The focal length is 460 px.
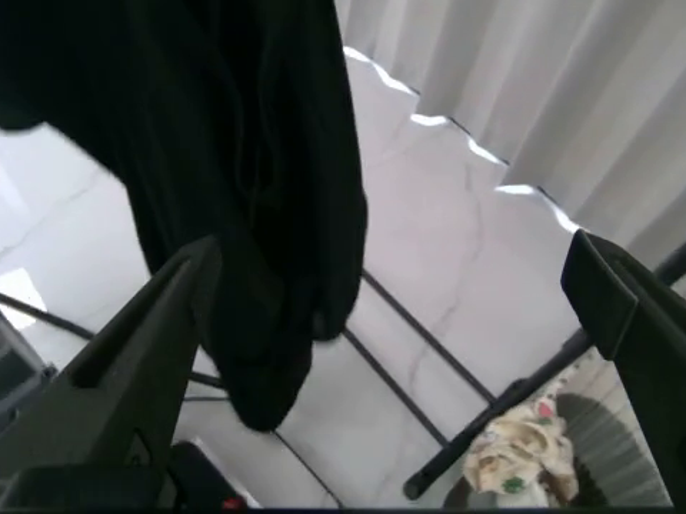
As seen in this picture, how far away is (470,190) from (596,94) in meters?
0.454

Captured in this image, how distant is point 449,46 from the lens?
147.9 cm

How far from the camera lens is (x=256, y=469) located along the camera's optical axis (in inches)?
38.86

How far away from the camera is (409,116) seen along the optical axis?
167.8cm

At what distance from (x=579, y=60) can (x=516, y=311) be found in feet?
2.251

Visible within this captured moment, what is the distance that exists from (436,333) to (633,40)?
85.9cm

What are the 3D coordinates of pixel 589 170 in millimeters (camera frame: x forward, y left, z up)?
(1325, -722, 254)

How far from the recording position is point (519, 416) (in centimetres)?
59.2

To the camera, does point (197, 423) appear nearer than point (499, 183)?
Yes

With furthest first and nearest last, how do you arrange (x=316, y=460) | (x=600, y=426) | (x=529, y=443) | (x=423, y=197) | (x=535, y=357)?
(x=423, y=197)
(x=535, y=357)
(x=316, y=460)
(x=600, y=426)
(x=529, y=443)

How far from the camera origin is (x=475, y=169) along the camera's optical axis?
156.5cm

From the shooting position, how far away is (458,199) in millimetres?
1484

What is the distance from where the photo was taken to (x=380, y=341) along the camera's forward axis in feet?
3.854

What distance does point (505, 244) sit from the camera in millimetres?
1400

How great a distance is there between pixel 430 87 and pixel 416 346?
0.927 m

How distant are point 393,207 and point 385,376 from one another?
1.795ft

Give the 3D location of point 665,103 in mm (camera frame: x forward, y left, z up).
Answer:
(1072, -773, 369)

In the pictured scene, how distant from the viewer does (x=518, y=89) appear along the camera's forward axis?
4.532ft

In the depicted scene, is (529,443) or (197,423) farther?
(197,423)

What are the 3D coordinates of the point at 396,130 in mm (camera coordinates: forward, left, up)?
(1629, -188, 449)

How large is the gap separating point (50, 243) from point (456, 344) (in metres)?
1.083

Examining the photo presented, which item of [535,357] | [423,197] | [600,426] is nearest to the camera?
[600,426]

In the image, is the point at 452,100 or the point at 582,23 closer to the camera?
the point at 582,23
